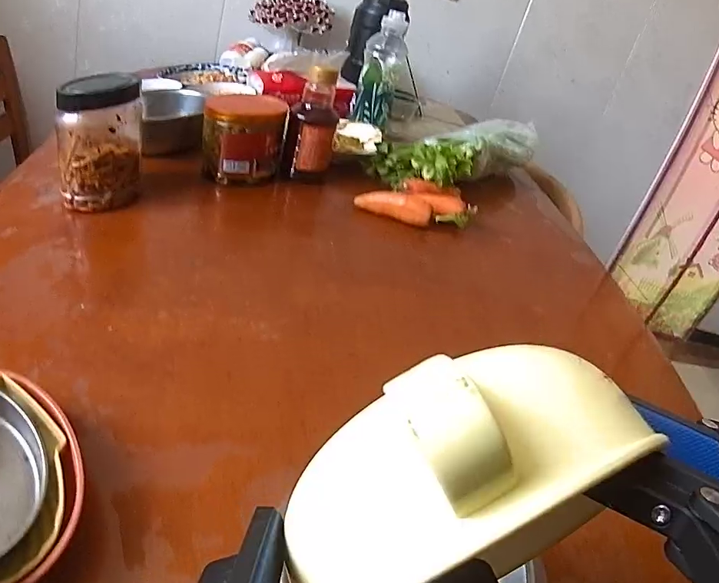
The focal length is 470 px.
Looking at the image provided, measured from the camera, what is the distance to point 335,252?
474 mm

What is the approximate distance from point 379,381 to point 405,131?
2.187ft

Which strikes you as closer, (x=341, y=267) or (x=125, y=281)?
(x=125, y=281)

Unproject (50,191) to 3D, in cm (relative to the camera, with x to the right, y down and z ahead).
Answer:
(-36.9, -14.4, 47.9)

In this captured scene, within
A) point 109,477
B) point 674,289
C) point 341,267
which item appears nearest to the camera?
point 109,477

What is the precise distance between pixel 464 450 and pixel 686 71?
184.5 cm

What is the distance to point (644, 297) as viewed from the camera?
1929mm

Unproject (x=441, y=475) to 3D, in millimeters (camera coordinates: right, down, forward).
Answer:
(14, 30, 73)

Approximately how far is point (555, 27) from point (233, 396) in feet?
4.64

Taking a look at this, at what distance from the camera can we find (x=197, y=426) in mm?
277

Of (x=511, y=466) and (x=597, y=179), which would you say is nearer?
(x=511, y=466)

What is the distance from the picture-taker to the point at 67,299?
343mm

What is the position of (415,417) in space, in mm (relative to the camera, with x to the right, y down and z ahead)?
(10, 22, 79)

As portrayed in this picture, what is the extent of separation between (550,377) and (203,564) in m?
0.21

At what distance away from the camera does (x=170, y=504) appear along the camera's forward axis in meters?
0.23

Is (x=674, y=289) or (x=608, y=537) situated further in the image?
(x=674, y=289)

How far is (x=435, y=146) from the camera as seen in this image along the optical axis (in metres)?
0.62

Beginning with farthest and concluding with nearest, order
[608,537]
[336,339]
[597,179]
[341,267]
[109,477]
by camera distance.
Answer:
1. [597,179]
2. [341,267]
3. [336,339]
4. [608,537]
5. [109,477]

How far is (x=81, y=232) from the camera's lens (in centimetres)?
42.2

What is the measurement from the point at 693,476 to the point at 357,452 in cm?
8.3

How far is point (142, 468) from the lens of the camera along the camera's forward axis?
9.57 inches

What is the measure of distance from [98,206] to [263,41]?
0.85 meters

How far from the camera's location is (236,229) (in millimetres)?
472
